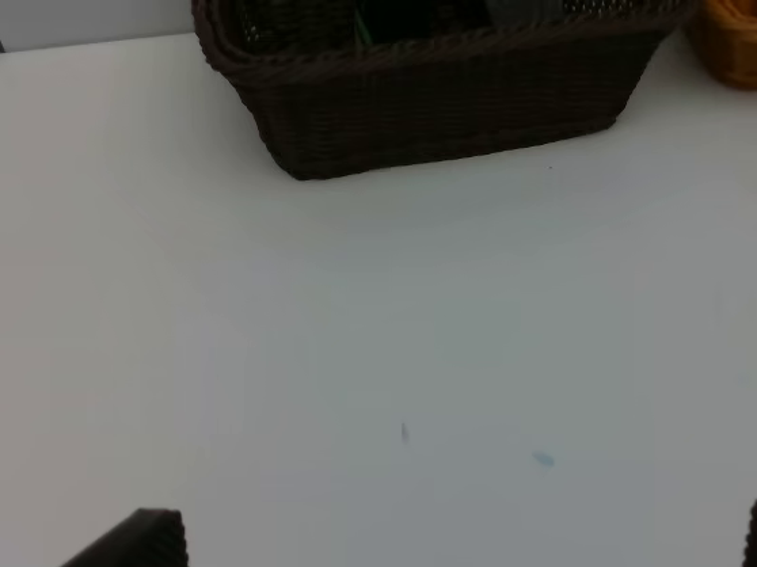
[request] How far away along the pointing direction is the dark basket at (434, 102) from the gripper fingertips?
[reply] The dark basket at (434, 102): 420 millimetres.
